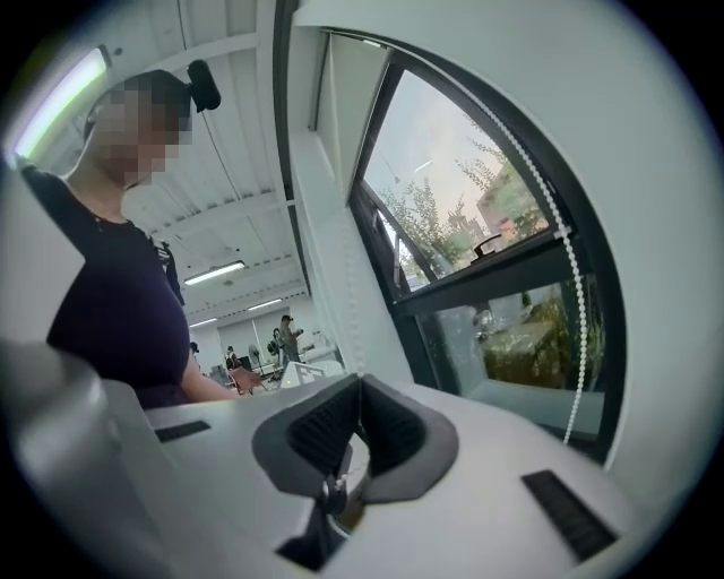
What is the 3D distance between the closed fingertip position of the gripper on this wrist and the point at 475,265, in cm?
40.2

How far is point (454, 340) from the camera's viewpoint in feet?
2.858

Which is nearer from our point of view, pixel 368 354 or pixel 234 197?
pixel 368 354

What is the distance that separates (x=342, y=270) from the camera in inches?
31.99

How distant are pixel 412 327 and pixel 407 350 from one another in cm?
11.5

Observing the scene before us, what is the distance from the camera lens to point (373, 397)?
0.297ft

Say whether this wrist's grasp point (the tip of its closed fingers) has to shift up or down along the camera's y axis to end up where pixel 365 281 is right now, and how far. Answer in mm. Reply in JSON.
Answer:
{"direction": "up", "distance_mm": 106}

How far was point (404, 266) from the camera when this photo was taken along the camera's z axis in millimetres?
878

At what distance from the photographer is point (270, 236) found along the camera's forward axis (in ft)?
8.574

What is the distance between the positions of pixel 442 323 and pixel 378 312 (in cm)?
37.5

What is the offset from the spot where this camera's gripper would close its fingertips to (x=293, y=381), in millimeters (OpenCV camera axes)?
(-81, 59, 82)

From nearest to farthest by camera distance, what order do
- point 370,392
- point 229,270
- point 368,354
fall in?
point 370,392, point 368,354, point 229,270

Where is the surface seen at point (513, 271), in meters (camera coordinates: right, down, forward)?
(0.312, -0.042, 0.290)

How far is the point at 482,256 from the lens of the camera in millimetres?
571

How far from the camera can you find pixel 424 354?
32.21 inches

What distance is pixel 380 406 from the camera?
0.084 metres

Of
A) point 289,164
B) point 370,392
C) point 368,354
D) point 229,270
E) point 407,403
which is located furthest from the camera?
point 229,270

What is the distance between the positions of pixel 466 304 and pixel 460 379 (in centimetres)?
66.4

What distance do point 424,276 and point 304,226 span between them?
158.5 cm

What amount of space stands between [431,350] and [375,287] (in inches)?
17.36

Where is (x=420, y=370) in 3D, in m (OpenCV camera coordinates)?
(0.283, 0.398, 0.794)

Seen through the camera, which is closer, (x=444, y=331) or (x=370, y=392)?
(x=370, y=392)

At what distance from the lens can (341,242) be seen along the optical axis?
0.842 meters

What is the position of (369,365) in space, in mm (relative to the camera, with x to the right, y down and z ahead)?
(24, 344, 753)

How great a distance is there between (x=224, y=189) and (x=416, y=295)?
7.450 ft

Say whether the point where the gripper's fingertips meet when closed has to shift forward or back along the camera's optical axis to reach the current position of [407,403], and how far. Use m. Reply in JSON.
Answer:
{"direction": "back", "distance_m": 0.035}
